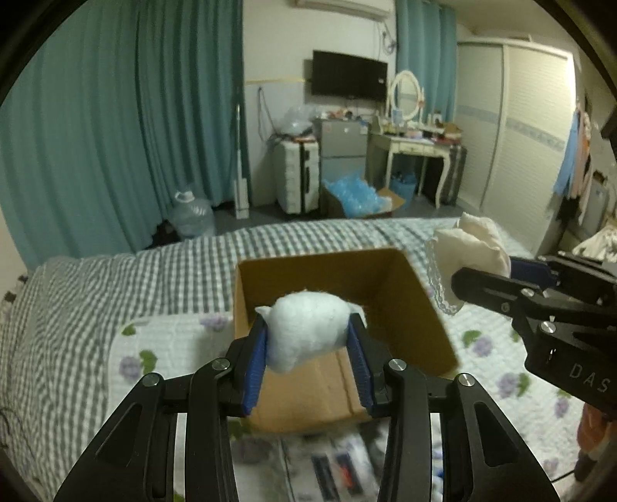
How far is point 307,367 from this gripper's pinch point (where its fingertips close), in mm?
190

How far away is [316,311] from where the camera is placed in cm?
10.2

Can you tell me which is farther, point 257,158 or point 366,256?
point 257,158

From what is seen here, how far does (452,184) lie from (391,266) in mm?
2369

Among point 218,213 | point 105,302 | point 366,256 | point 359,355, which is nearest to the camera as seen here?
point 359,355

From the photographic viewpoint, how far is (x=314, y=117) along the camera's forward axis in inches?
63.88

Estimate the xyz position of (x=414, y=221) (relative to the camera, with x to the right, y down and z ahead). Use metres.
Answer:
(0.292, -0.102, 0.588)

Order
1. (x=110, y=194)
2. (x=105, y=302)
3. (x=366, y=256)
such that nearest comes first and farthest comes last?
(x=366, y=256) → (x=105, y=302) → (x=110, y=194)

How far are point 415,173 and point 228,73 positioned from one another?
206.4 centimetres

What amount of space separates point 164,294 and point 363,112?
2.205 m

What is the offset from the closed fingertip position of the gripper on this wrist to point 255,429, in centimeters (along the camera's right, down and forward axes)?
(-3.8, 9.6, 1.5)

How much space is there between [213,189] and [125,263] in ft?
5.708

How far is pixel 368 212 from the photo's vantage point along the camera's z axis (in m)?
1.510

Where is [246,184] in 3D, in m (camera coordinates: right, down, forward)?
(-0.534, -0.680, 2.036)

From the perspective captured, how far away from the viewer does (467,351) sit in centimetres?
29.5

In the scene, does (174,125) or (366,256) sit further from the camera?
(174,125)

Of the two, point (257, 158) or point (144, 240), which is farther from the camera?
point (257, 158)

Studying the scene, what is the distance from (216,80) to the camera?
4.781ft

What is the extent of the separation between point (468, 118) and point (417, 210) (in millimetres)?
1300

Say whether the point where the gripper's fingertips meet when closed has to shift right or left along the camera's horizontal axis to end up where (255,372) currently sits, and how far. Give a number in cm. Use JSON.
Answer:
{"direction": "left", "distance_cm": 1.8}

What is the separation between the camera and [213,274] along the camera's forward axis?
41.2 centimetres

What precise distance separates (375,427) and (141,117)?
2256 mm

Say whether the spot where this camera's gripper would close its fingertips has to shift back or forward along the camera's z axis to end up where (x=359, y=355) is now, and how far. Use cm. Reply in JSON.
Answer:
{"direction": "back", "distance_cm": 4.6}

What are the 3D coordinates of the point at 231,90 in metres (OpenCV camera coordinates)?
(-0.631, -1.424, 1.566)

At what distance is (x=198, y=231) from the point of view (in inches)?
57.41

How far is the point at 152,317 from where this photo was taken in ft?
1.048

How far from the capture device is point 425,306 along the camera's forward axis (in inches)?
10.03
